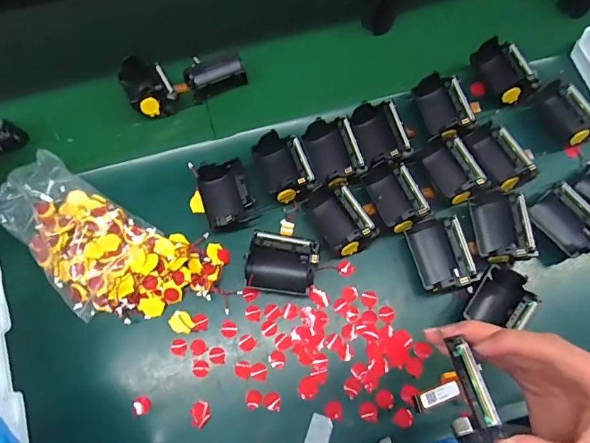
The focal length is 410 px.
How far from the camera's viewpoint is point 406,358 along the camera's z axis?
0.403m

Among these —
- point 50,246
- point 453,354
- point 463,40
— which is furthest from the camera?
point 463,40

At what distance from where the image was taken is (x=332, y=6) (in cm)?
73.2

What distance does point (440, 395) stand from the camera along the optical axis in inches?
11.26

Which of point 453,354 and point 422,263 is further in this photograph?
point 422,263

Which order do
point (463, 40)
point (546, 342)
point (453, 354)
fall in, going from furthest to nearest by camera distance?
point (463, 40)
point (453, 354)
point (546, 342)

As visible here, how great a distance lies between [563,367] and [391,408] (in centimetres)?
17.6

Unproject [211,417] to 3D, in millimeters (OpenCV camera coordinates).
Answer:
(-79, 185, 391)

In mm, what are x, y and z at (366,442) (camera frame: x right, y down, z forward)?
(67, 205, 383)

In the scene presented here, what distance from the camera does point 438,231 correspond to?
1.392 ft

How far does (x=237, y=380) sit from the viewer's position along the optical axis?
39.9 centimetres

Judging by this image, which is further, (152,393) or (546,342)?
(152,393)

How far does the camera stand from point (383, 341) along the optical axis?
0.410m

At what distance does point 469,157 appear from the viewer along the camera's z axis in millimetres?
443

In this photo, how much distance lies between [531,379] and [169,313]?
0.321 metres

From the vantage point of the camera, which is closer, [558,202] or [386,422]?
[386,422]

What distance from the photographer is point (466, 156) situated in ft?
1.461

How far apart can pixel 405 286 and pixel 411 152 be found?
14.2 cm

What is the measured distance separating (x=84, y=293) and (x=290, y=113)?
602mm

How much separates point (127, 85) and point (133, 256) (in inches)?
8.83

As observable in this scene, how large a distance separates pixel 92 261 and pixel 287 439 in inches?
10.22

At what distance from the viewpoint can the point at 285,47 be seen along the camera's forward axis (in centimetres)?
80.9

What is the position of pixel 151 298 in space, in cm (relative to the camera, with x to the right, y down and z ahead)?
(-14.6, 7.8, 41.8)
